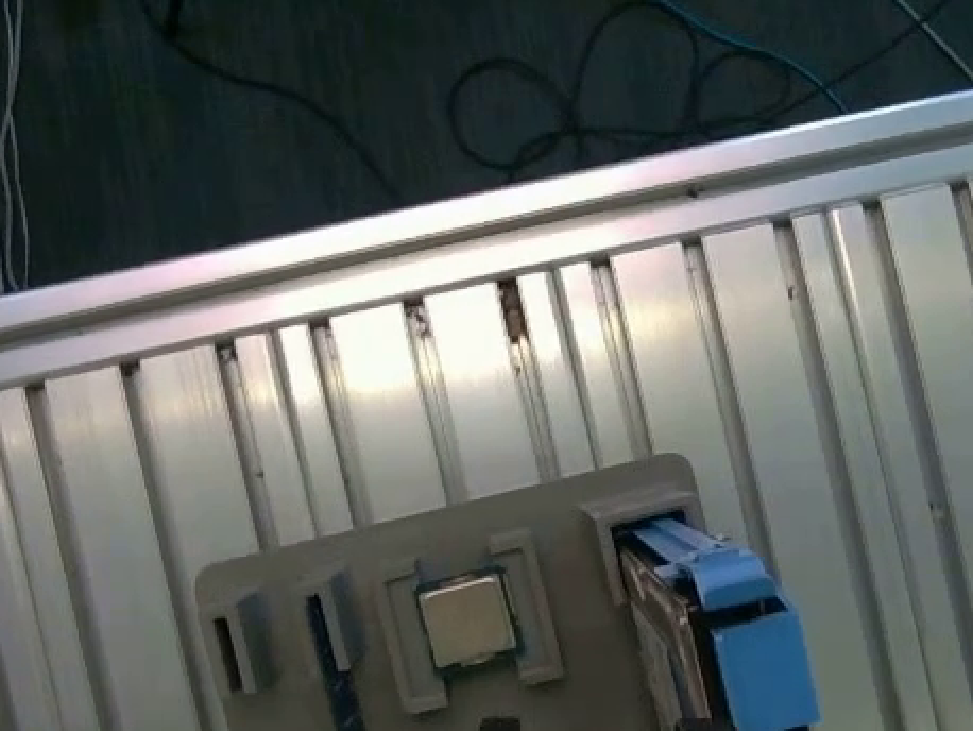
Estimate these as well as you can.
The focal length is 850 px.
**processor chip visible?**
Yes.

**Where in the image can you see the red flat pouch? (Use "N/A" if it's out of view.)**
N/A

